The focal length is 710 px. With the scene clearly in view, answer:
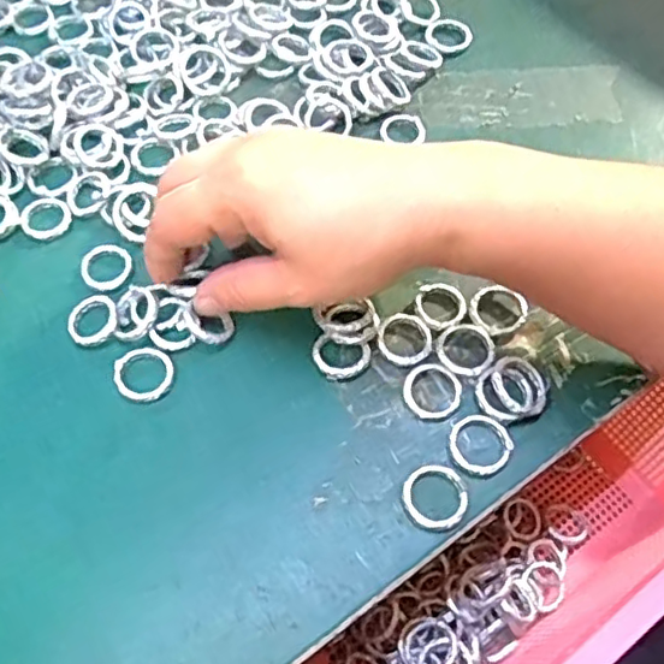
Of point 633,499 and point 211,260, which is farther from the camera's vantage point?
point 633,499

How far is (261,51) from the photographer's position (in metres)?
0.382

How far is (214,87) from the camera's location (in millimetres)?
372

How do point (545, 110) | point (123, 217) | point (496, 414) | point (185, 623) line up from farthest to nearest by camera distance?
1. point (545, 110)
2. point (123, 217)
3. point (496, 414)
4. point (185, 623)

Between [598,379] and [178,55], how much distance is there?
0.266m

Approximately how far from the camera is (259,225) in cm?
25.6

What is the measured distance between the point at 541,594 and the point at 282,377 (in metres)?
0.174

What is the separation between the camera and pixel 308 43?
0.390 m

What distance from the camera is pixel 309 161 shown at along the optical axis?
0.831 feet

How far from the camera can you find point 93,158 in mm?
343

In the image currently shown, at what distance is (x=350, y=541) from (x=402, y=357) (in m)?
0.080

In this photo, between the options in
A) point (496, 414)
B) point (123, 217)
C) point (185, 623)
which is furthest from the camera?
point (123, 217)

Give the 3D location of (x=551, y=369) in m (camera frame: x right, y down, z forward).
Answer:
(0.094, 0.016, 0.305)

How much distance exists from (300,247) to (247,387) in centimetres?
7.1

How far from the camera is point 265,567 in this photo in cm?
26.2

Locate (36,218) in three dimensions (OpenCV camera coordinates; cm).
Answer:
(-13.8, -5.3, 33.2)

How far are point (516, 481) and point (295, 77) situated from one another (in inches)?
9.43

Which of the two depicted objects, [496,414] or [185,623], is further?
[496,414]

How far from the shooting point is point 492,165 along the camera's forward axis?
256 millimetres

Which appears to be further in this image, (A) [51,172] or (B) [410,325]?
(A) [51,172]

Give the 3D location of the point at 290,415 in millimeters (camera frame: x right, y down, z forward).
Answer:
(-17, 34, 290)

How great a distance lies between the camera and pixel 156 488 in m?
0.274

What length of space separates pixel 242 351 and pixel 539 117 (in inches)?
8.06
